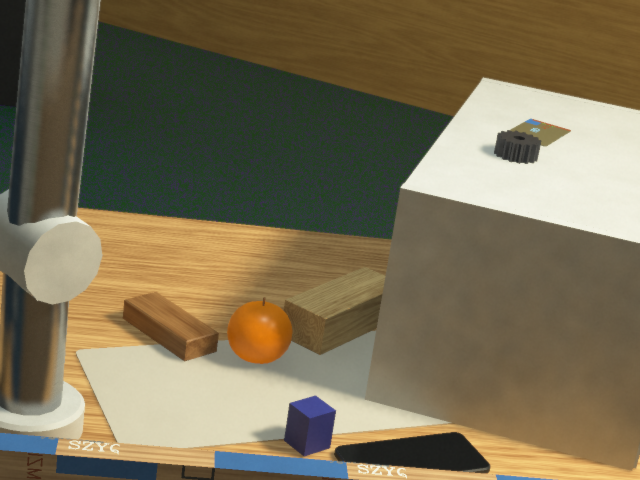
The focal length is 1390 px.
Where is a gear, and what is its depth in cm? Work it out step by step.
Pixel: (517, 147)
Edges: (496, 142), (538, 151)
Size in the image = √((538 − 496)² + (151 − 142)²) = 43 px
Physical size ≈ 4.7 cm
Distance from the camera = focal length × physical size ÷ size in the image = 1390 × 4.7 ÷ 43 = 151.9 cm
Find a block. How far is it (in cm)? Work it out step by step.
Pixel: (336, 310)
Edges: (327, 282), (351, 339)
Size in the image = √((351 − 327)² + (339 − 282)²) = 62 px
Physical size ≈ 7.6 cm
Distance from the camera = focal length × physical size ÷ size in the image = 1390 × 7.6 ÷ 62 = 170.4 cm
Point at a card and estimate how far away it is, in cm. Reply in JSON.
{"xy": [542, 131], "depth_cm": 165.2}
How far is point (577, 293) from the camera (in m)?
1.40
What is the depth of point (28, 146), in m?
1.23
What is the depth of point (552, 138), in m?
1.63
